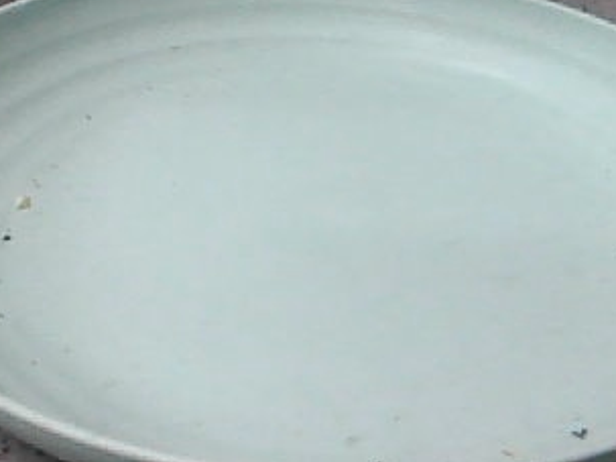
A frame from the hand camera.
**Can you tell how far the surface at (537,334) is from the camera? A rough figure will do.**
20 cm

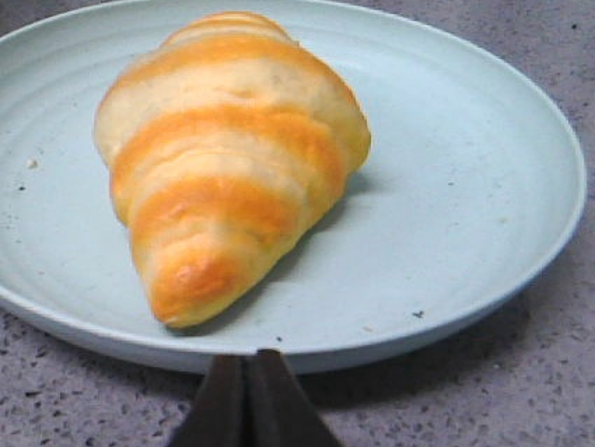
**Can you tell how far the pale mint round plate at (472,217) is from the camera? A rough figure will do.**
22 cm

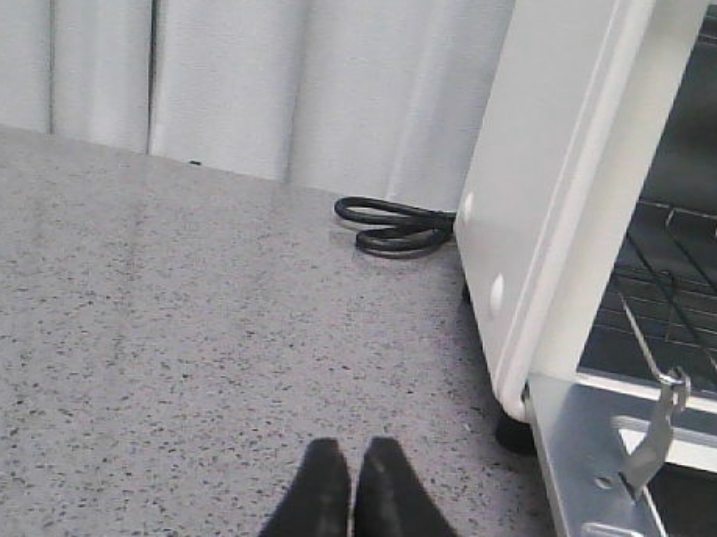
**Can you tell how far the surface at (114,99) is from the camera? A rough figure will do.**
57 cm

